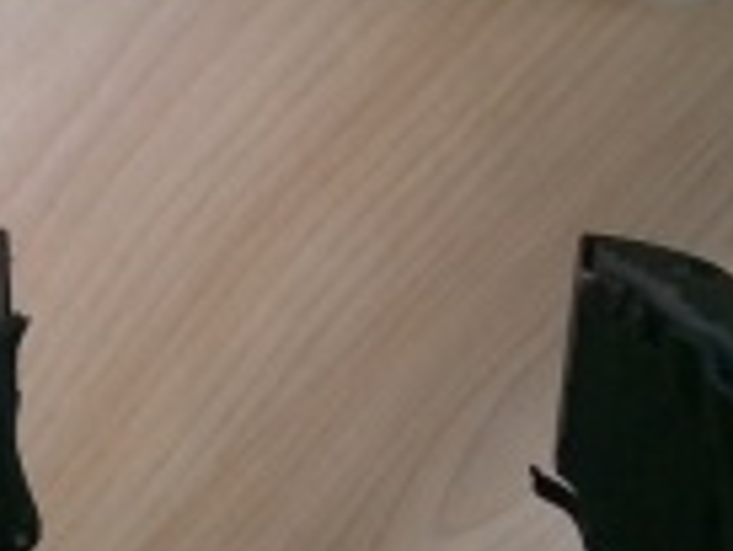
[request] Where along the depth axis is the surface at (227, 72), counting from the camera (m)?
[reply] 0.248
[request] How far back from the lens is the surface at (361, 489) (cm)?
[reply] 25.8
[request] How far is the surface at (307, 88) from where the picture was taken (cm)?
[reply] 25.0
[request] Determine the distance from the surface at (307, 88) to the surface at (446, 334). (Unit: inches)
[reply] 2.4
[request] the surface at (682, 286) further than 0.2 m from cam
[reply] No
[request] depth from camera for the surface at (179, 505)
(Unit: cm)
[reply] 25.2
